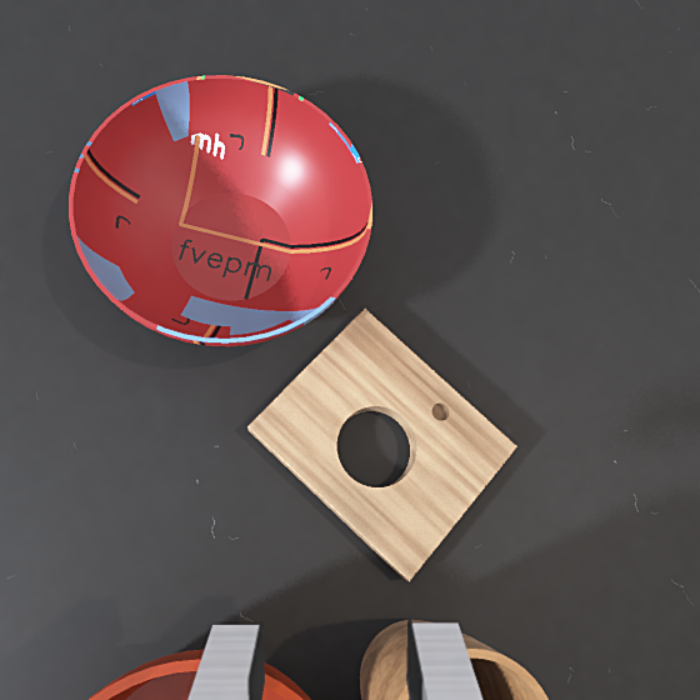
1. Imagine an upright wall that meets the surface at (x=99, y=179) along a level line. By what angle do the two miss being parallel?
22°.
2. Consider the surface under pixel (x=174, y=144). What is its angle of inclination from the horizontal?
49°.
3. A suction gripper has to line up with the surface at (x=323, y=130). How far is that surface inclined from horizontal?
79°.
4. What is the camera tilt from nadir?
17°.
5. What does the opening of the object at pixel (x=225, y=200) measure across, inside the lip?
5 inches.
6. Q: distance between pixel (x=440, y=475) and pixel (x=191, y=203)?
7 inches.
